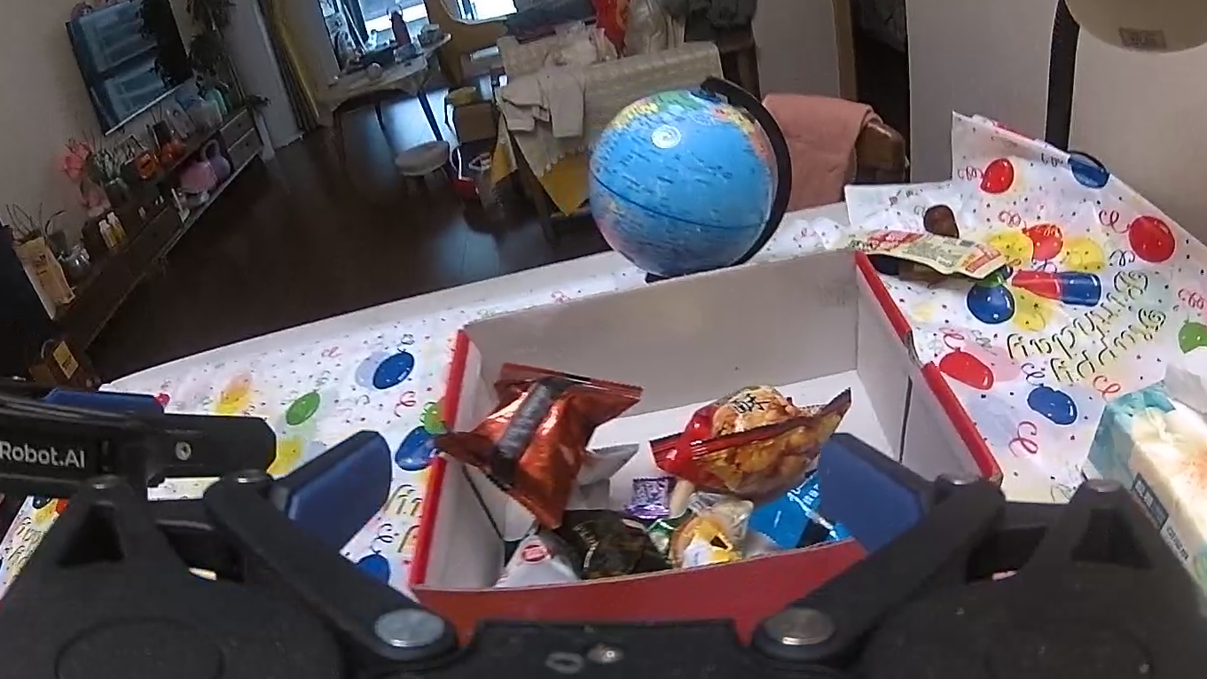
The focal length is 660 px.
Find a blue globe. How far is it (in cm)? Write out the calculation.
Position in the image: (683, 166)
Edges: (590, 187), (777, 178)
Size in pixels = √((777 - 590)² + (187 - 178)²) = 187 px
Actual size ≈ 13.2 cm
Depth = focal length · actual size / size in pixels = 660 · 13.2 / 187 = 46.6 cm
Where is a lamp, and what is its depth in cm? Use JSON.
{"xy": [1136, 2], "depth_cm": 28.8}
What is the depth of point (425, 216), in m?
2.760
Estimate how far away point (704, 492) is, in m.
0.410
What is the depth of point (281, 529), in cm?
7.2
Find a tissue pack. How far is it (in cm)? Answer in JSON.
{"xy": [1156, 446], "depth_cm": 26.6}
